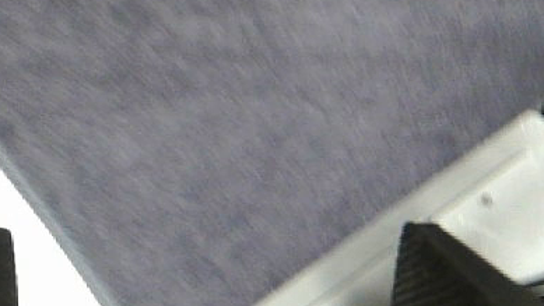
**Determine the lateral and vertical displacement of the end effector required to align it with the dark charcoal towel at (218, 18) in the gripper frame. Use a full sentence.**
The offset is 0.007 metres to the right and 0.007 metres up.

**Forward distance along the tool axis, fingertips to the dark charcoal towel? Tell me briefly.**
Roughly 0.150 metres.

